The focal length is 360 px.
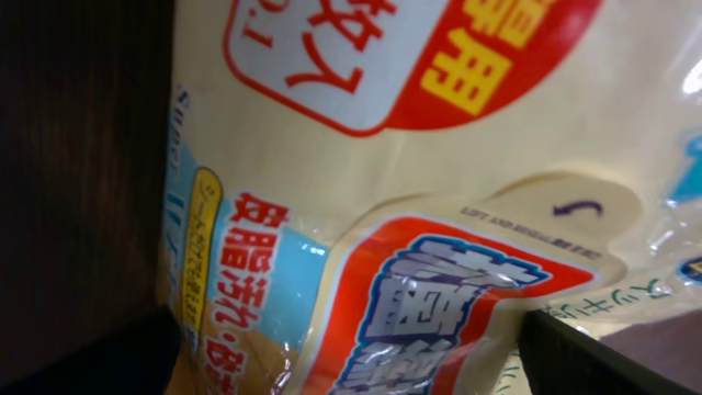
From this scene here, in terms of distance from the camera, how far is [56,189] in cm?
8.4

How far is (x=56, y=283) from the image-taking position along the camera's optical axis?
4.02 inches

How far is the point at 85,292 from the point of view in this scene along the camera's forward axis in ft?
0.34

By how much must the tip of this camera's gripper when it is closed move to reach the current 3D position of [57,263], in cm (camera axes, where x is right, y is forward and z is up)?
(-8.0, 0.3, 1.6)

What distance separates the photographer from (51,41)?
65mm

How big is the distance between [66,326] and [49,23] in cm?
9.5

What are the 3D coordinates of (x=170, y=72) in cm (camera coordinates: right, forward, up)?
(-3.4, 6.8, 2.4)

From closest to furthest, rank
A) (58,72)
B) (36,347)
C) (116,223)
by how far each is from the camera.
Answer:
1. (58,72)
2. (116,223)
3. (36,347)

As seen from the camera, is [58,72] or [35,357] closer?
[58,72]

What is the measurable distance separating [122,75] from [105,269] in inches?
2.29

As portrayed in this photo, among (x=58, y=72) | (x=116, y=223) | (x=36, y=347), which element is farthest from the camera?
(x=36, y=347)

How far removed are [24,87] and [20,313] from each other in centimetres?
7.9

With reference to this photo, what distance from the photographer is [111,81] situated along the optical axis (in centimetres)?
7.0

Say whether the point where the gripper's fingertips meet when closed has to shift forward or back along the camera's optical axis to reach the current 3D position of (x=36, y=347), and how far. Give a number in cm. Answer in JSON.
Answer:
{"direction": "forward", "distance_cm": 2.4}

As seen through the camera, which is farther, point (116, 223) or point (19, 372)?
point (19, 372)

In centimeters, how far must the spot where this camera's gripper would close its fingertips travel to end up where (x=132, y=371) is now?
5.0

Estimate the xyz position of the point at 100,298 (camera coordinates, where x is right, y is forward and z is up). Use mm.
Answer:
(-74, 106, -31)

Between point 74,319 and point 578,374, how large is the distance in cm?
13.9

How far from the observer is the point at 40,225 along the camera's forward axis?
0.295ft

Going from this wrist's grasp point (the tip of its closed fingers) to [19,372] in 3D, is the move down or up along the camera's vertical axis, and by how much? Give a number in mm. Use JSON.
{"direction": "down", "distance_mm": 28}

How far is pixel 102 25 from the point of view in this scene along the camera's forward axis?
0.210ft

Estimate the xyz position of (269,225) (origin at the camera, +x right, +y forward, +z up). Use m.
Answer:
(-0.014, 0.062, -0.005)

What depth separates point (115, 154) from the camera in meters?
0.08

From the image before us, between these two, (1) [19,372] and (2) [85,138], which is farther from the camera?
(1) [19,372]

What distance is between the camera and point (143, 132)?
0.08 meters
